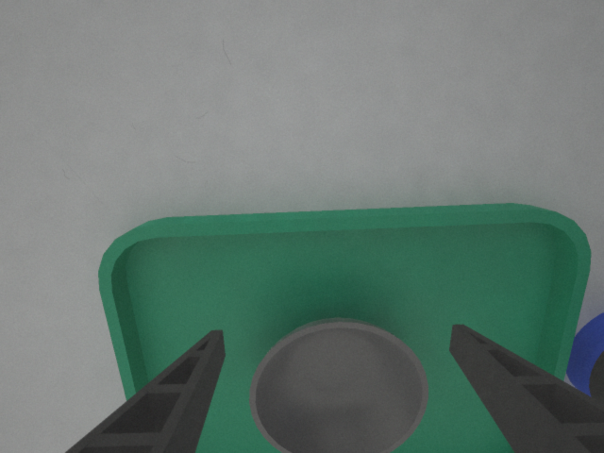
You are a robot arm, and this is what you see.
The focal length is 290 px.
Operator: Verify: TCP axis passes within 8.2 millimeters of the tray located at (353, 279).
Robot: No.
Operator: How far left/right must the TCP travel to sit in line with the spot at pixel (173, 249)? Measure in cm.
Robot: 8 centimeters to the left.
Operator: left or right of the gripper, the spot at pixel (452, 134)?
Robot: Right.
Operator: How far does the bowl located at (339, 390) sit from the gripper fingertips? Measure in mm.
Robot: I'd put it at 59 millimeters.
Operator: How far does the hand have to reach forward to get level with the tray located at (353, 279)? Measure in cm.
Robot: It's 3 centimeters.
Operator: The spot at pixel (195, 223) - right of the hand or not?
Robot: No.
